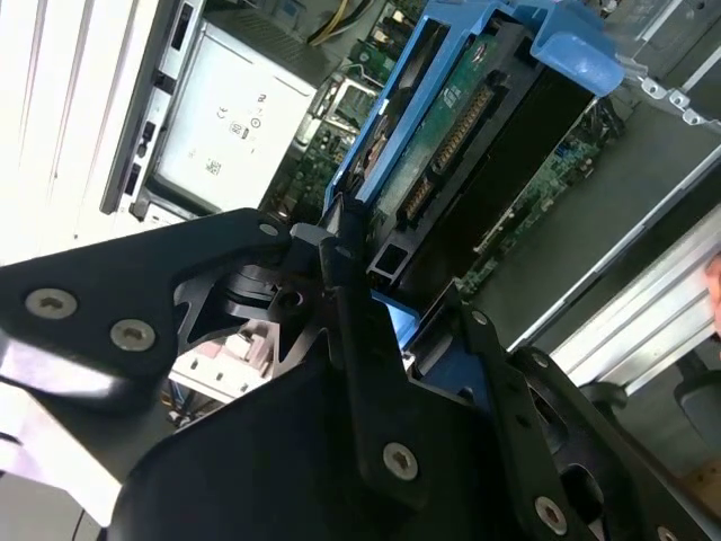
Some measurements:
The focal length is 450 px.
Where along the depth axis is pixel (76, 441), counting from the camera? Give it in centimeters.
I'd say 6.0 centimeters.
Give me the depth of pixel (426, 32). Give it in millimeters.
Estimated at 160 millimeters.
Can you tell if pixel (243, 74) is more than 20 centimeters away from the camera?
yes
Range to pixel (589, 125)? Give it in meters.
Roughly 0.404 meters from the viewpoint.
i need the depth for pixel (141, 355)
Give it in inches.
That's 2.6 inches.
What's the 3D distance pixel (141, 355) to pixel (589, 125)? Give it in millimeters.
Roughly 441 millimeters.
